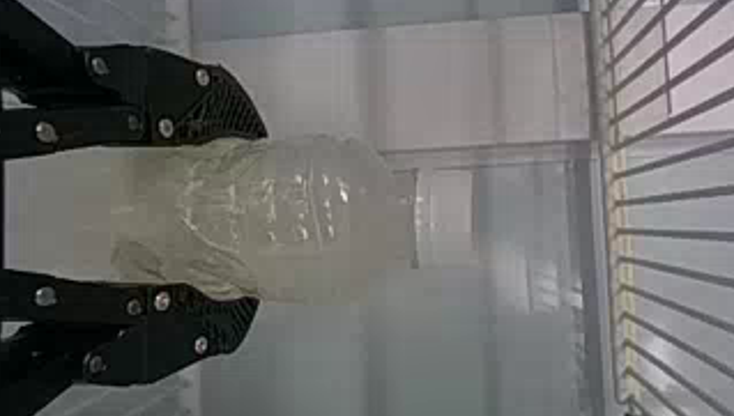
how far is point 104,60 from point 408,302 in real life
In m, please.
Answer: 0.257 m.
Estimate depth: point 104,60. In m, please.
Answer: 0.126 m.
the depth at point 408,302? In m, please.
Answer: 0.344 m.
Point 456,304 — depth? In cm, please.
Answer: 33.9 cm.
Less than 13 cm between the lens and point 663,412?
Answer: No.
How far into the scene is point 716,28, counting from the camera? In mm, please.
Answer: 280 mm.
